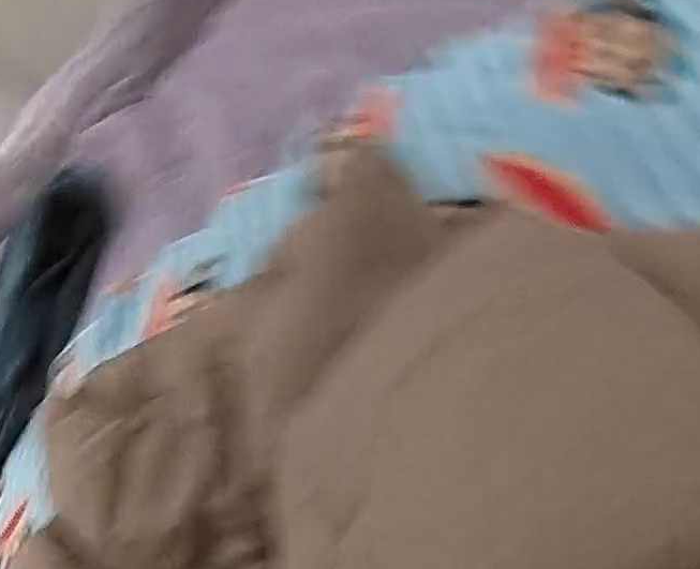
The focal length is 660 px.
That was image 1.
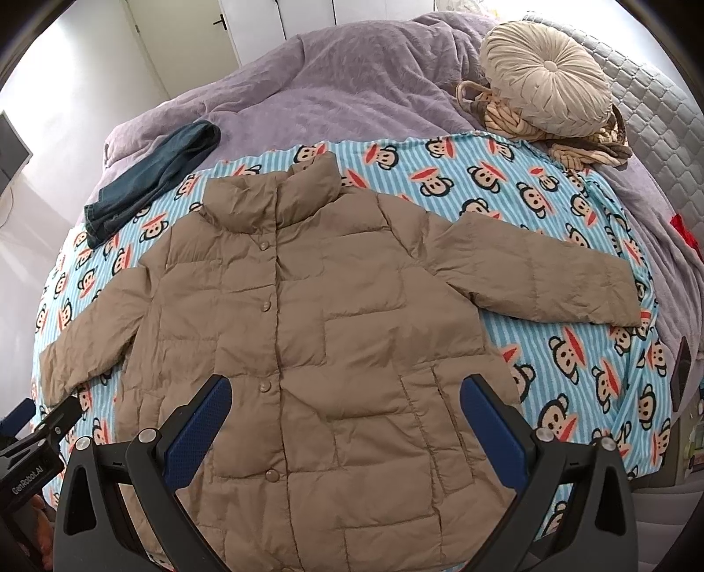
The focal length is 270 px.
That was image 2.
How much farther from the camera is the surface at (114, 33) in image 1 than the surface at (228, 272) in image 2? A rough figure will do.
32 centimeters
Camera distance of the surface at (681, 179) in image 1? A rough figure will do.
21 centimeters
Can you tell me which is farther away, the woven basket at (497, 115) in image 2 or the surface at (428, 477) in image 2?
The woven basket at (497, 115) in image 2
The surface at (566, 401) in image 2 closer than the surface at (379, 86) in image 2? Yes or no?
Yes
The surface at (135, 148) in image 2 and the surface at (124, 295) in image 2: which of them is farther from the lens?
The surface at (135, 148) in image 2
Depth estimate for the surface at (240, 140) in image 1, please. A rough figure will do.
43 centimeters
